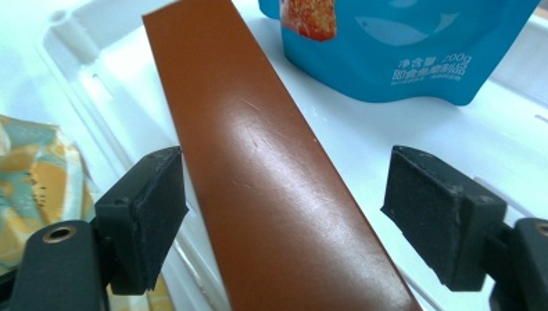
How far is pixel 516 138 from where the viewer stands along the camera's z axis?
6.30 inches

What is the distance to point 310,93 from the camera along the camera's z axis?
0.632 feet

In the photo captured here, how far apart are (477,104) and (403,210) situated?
0.405 feet

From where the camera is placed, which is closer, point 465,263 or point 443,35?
point 465,263

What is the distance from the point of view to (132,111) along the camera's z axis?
204 mm

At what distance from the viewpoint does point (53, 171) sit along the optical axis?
156 millimetres

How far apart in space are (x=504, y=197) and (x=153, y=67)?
0.232 m

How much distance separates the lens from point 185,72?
14.1cm

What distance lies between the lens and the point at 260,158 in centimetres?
11.5

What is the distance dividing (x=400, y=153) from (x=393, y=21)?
3.07 inches

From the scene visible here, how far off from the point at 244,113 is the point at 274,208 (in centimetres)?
4.4

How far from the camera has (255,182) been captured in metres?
0.111

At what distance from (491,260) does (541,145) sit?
13.1 cm

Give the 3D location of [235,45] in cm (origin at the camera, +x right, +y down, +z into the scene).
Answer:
(-1.9, -5.3, 14.5)

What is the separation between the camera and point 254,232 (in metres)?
0.102

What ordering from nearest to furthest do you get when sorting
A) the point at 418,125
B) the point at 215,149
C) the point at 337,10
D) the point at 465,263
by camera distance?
the point at 465,263 < the point at 215,149 < the point at 337,10 < the point at 418,125

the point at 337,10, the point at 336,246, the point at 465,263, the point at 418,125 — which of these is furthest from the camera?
the point at 418,125

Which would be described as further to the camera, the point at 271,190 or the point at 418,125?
the point at 418,125

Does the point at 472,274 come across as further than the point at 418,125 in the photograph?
No

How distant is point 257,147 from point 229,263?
1.71 inches

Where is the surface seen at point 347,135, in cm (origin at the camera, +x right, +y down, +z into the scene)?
(4.2, -1.2, 17.4)

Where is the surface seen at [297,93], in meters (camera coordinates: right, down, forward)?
(0.015, -0.040, 0.194)

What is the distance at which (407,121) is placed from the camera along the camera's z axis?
17.4 centimetres
